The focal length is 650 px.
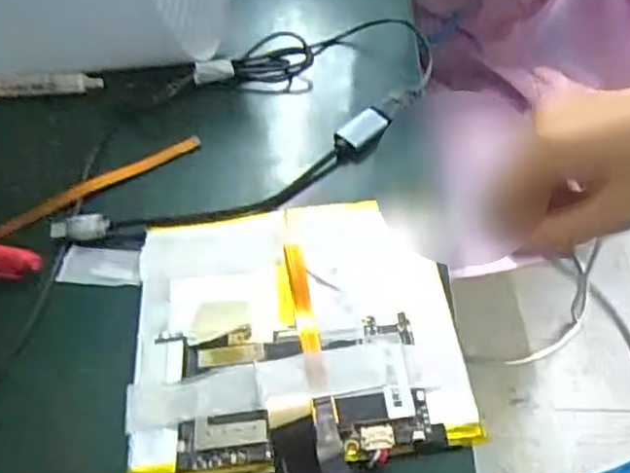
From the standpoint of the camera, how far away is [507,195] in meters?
0.27

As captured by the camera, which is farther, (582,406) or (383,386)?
(582,406)

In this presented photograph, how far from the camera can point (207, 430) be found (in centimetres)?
24.2

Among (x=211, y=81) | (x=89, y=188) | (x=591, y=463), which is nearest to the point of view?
(x=89, y=188)

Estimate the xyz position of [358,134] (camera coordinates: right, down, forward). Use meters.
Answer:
(0.023, -0.053, 0.342)

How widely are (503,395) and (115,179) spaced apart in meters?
0.87

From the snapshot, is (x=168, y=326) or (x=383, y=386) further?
(x=168, y=326)

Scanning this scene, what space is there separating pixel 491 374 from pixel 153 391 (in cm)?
90.4

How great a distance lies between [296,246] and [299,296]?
0.03 metres

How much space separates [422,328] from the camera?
267mm

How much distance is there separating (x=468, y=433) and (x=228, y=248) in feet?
0.43

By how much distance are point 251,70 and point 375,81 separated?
0.08 meters

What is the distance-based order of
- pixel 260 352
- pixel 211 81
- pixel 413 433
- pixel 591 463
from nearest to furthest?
pixel 413 433
pixel 260 352
pixel 211 81
pixel 591 463

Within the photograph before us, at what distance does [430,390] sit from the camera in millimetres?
247

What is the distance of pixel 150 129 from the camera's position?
40.7 cm

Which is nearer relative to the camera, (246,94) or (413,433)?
(413,433)

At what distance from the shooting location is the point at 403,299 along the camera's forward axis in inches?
10.91

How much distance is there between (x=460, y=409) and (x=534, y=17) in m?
0.36

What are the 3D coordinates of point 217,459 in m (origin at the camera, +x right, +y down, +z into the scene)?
(-0.035, 0.080, 0.236)

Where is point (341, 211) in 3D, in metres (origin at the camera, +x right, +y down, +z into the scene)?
(0.013, -0.012, 0.310)

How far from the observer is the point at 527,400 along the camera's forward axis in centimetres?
104.5

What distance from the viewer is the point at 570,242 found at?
10.69 inches

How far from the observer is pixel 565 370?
3.497ft
